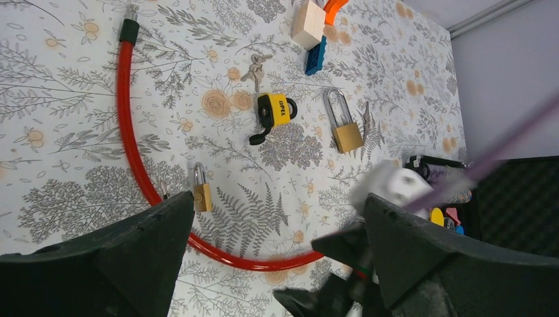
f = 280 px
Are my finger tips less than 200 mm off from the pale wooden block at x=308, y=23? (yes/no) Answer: no
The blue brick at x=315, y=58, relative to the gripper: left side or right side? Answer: right
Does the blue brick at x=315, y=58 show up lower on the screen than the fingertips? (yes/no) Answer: no
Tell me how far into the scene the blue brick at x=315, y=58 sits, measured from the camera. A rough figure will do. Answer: 470 mm
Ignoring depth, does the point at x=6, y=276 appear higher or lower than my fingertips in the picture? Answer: lower
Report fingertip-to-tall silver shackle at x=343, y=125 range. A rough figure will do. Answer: 387 mm
